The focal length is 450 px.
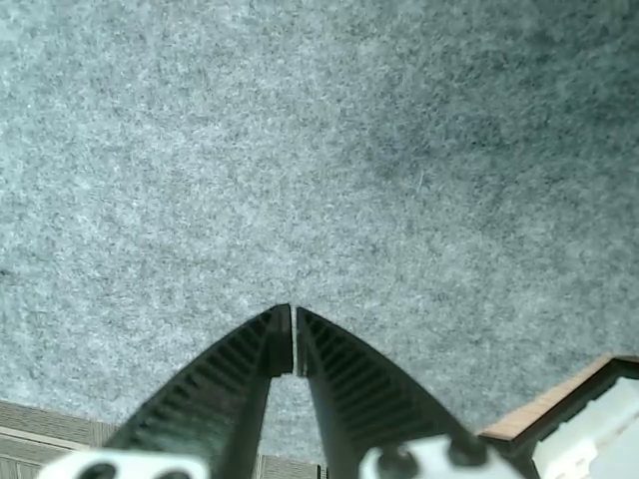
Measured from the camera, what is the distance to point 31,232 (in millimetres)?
207

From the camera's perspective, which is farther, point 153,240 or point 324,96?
point 153,240

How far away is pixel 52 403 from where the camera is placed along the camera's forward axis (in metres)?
0.235

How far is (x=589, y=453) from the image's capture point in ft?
0.616

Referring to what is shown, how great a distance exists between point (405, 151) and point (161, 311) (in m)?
0.133

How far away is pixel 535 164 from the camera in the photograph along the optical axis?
0.169 metres

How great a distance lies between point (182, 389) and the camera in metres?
0.096

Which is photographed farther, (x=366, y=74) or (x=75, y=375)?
(x=75, y=375)

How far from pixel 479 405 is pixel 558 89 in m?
0.136

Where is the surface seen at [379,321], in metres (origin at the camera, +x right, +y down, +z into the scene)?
(0.027, 0.036, 0.198)

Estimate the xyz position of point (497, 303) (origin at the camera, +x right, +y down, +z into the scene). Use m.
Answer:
(0.075, 0.026, 0.188)

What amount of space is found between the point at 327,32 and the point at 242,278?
0.349 ft

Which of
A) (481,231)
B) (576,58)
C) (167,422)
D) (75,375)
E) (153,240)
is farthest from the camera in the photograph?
(75,375)

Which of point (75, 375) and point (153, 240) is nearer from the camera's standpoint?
point (153, 240)

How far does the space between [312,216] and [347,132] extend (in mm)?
37

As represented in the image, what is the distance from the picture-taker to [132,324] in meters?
0.216

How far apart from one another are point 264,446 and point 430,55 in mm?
196

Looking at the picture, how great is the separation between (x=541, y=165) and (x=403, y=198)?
5.1cm

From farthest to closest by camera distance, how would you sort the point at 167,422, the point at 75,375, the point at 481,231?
1. the point at 75,375
2. the point at 481,231
3. the point at 167,422

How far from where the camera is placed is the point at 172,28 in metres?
0.170

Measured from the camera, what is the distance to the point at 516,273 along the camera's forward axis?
7.19 inches

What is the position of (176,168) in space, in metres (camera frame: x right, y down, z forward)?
(-0.059, -0.030, 0.188)

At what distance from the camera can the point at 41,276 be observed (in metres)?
0.214
